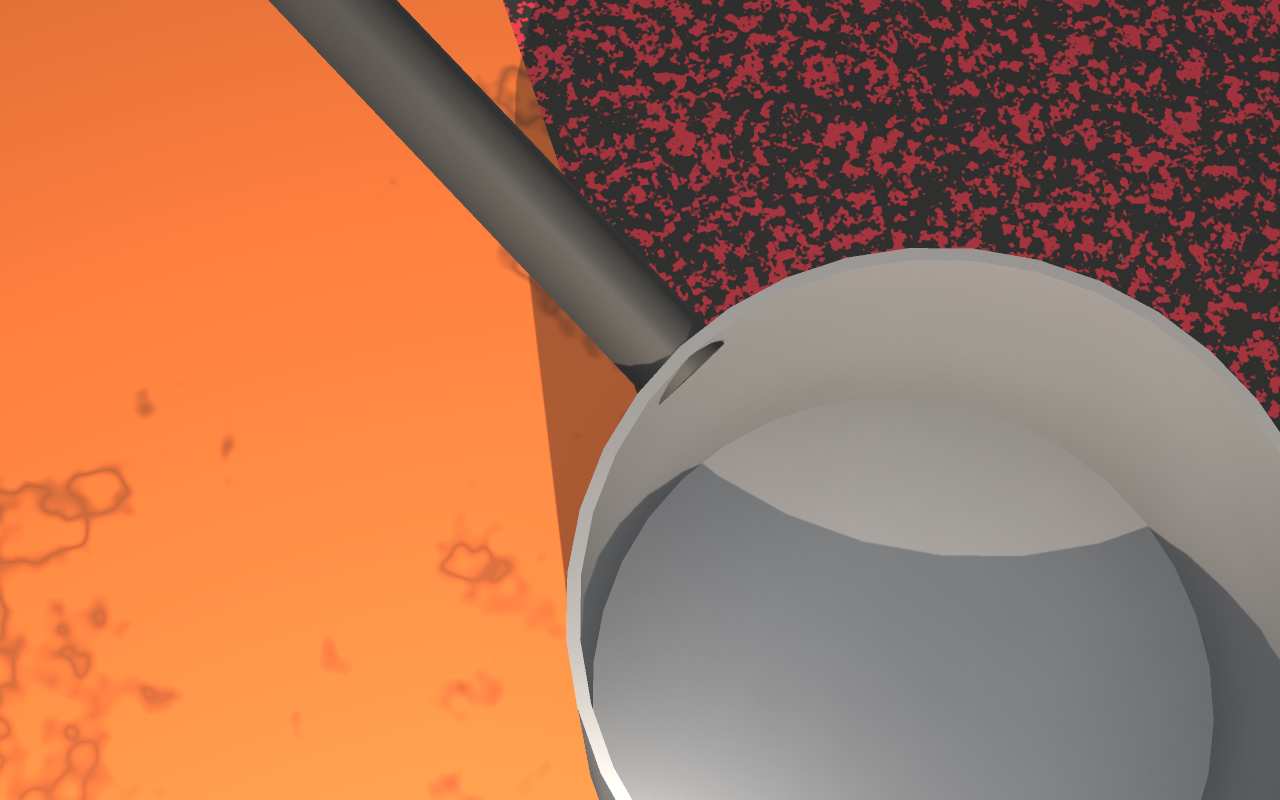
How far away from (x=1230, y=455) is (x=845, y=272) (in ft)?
0.330

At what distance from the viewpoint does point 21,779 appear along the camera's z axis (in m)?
0.568

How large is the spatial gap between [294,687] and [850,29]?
241mm

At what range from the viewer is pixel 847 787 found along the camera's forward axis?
0.566 meters

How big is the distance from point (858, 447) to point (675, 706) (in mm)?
85

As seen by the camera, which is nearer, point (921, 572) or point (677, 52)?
point (921, 572)

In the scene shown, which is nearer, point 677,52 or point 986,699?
point 986,699

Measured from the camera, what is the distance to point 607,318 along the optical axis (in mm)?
508

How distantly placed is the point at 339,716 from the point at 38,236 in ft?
0.520

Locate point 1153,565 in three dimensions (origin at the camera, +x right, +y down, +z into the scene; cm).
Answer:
(13.4, 4.3, 58.6)

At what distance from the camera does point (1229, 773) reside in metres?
0.548

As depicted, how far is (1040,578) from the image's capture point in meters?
0.585

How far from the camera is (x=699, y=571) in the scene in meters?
0.584

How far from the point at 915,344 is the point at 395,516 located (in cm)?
14.3

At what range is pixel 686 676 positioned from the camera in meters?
0.575

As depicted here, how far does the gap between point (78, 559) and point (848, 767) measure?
206 mm

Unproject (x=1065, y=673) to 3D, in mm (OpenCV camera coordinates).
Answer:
(109, 70, 577)

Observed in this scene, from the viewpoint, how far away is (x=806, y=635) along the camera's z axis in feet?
1.898

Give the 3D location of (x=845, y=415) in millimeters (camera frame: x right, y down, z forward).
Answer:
(55, 4, 598)

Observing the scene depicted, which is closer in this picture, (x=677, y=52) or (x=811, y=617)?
(x=811, y=617)

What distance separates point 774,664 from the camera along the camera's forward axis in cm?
57.6
